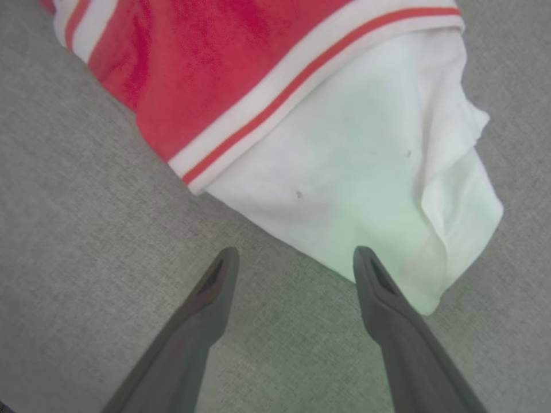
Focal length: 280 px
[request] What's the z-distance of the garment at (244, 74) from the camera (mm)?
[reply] 116 mm
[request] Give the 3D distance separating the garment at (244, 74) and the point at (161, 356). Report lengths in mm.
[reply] 103 mm
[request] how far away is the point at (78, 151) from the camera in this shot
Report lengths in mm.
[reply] 126 mm
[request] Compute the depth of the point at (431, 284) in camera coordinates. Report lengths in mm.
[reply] 126 mm
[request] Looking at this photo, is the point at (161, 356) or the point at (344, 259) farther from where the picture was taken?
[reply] the point at (344, 259)
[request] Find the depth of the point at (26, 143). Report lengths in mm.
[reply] 124 mm
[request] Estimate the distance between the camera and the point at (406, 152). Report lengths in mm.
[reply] 119 mm
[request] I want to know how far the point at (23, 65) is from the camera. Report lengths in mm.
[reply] 122 mm
